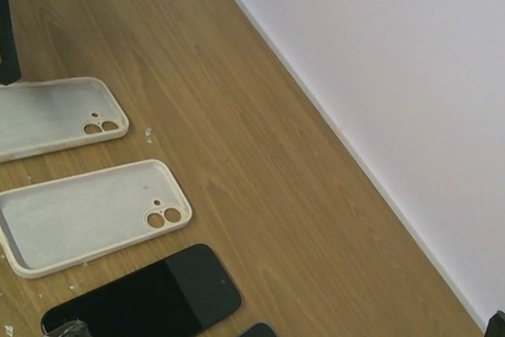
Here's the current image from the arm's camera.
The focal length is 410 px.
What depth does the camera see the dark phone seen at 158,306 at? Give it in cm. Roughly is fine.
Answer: 33 centimetres.
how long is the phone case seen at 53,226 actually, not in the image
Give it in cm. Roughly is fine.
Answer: 15 centimetres.
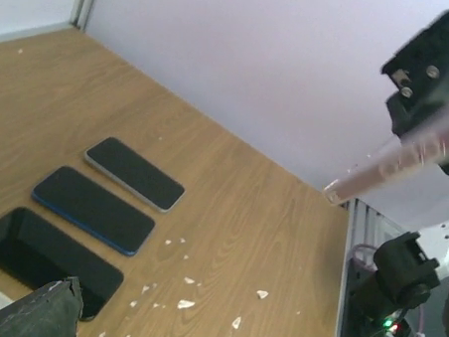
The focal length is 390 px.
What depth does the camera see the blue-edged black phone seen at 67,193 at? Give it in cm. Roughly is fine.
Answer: 49 centimetres.
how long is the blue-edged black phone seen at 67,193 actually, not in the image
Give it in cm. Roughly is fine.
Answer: 15 centimetres.
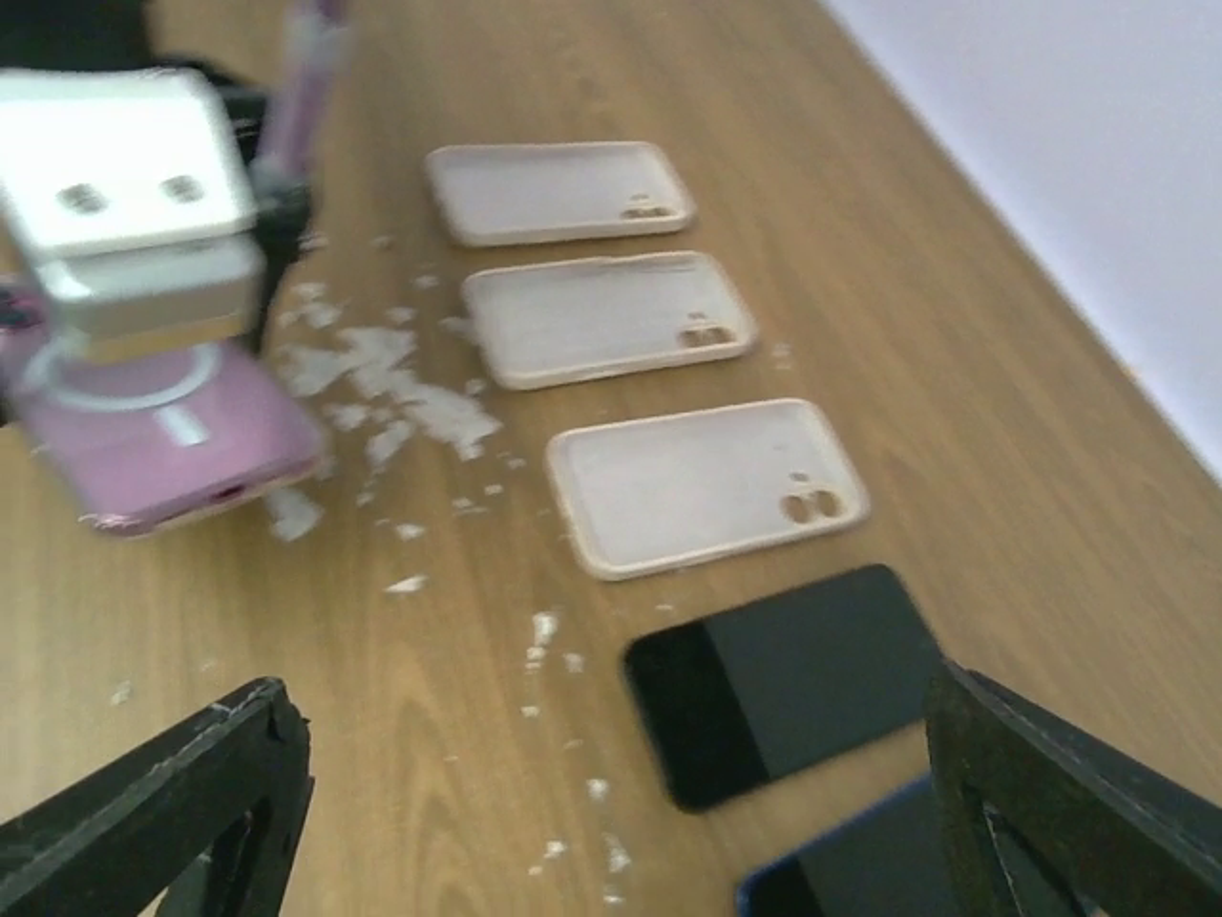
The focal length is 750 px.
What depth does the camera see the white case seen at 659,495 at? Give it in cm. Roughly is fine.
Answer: 36 centimetres.
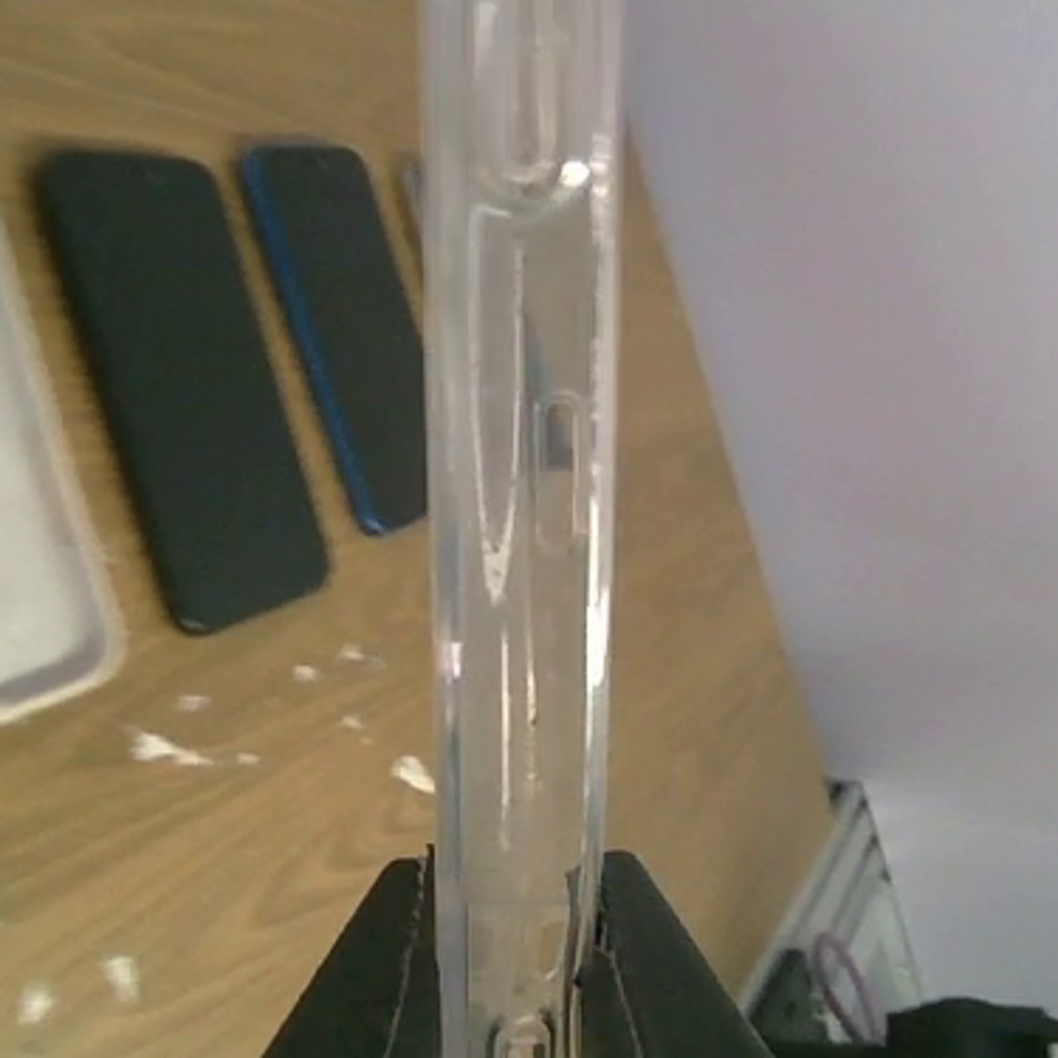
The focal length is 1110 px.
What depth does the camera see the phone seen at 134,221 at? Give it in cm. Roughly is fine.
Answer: 33 centimetres.
